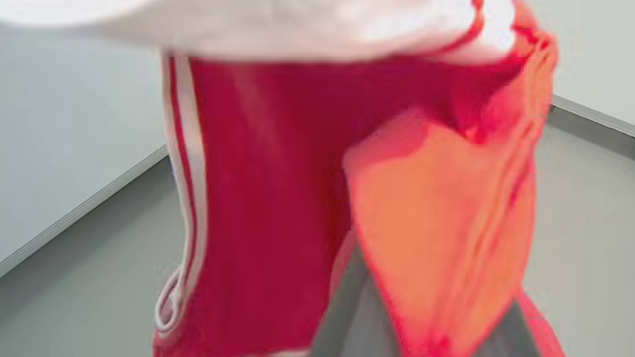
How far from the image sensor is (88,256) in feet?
2.14

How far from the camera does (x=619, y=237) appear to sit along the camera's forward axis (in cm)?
53.5

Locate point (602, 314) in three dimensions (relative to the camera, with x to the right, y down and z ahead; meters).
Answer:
(0.329, 0.163, 0.482)

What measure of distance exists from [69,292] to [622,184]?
75.1 centimetres

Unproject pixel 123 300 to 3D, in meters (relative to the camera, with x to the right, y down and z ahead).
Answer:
(-0.227, 0.143, 0.604)

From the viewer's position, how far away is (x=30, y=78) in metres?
0.48

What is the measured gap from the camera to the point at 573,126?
65.8cm

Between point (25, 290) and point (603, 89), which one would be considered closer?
point (603, 89)

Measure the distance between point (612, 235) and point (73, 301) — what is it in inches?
26.92

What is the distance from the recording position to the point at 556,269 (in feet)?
1.72

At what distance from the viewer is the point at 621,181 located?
58.5cm

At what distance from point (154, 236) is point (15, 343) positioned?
17.8 cm

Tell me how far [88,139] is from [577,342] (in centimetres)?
60.1

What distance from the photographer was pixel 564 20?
19.82 inches

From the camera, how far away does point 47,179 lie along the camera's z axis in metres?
0.55
